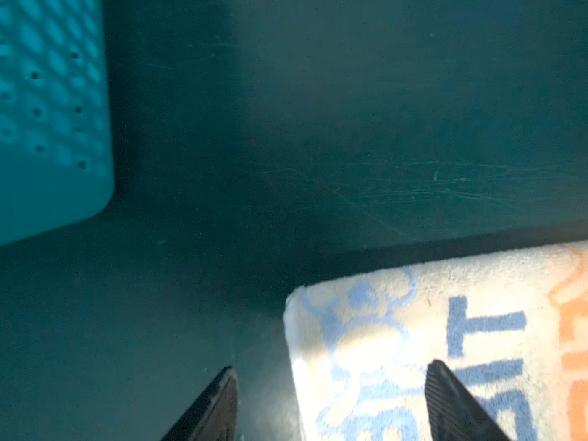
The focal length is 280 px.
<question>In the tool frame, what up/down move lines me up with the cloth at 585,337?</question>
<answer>0.039 m down</answer>
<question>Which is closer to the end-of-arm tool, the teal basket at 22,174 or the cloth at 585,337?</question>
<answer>The teal basket</answer>
